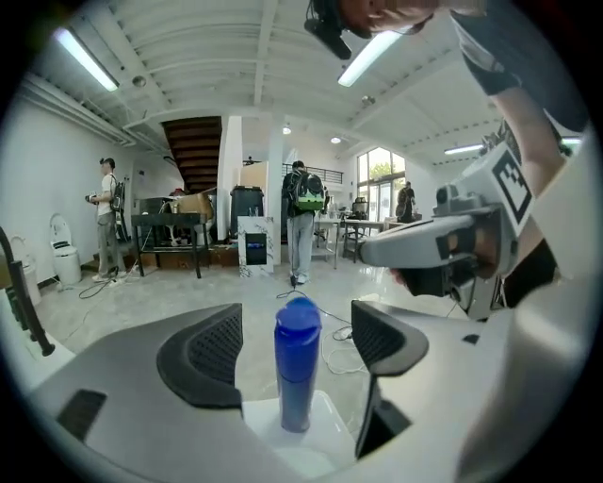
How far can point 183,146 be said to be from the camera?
2.199m

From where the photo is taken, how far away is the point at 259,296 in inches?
54.75

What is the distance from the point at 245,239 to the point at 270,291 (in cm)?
72.1

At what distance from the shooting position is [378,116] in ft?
6.655

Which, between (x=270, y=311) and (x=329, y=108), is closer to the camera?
(x=270, y=311)

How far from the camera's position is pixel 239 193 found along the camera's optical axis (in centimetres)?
223.1

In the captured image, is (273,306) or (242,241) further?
(242,241)

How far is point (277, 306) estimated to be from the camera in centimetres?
125.1

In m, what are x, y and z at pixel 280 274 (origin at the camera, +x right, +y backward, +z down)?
(-0.281, -1.956, 0.533)

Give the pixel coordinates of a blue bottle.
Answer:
(296, 369)

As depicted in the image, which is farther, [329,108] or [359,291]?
[329,108]

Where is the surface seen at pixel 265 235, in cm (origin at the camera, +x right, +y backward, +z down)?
(-45.2, -180.1, -1.3)

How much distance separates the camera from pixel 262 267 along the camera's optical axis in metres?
1.859

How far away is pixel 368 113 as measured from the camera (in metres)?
1.843

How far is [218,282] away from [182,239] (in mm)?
1104

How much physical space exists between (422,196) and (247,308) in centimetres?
596.7

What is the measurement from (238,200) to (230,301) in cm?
163.0

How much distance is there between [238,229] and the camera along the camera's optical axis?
66.83 inches
